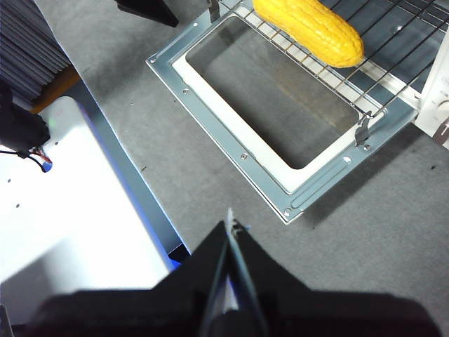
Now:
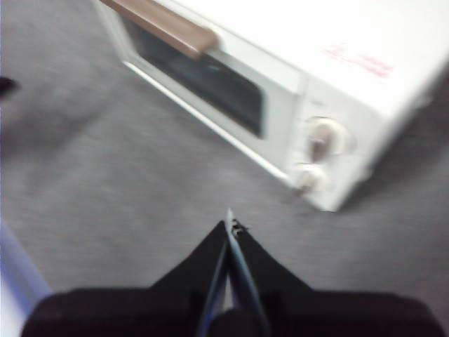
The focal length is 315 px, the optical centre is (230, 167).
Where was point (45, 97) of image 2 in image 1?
[161, 31]
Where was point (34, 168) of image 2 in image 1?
[151, 99]
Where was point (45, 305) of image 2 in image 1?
on the gripper
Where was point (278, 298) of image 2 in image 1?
on the gripper
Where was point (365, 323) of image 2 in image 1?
on the gripper
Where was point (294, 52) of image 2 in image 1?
out of view
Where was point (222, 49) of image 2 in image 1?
out of view
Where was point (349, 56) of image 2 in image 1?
out of view
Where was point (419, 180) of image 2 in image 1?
out of view
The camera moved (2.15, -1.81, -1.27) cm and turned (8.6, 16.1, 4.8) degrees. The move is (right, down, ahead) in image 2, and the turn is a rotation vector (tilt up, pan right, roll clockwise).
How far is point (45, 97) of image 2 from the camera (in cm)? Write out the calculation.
In image 1: (161, 31)
Lens distortion: small
With the camera's turn undone = (161, 31) rotated by (-8.6, -16.1, -4.8) degrees = (56, 83)
Shift in y = 83 - 97 = -14 px
Pixels from centre = 83 - 167 = -84 px
Depth = (focal length · move down - pixels from centre · move ahead) / shift = (315 · (-1.81) - (-84) · (-1.27)) / (-14) = (-570.15 - 106.68) / (-14) = -676.83 / (-14) = 48.3 cm
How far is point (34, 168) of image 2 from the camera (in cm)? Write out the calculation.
In image 1: (151, 99)
Lens distortion: small
With the camera's turn undone = (151, 99) rotated by (-8.6, -16.1, -4.8) degrees = (45, 154)
Shift in y = 154 - 168 = -14 px
Pixels from centre = 154 - 167 = -13 px
Depth = (focal length · move down - pixels from centre · move ahead) / shift = (315 · (-1.81) - (-13) · (-1.27)) / (-14) = (-570.15 - 16.51) / (-14) = -586.66 / (-14) = 41.9 cm
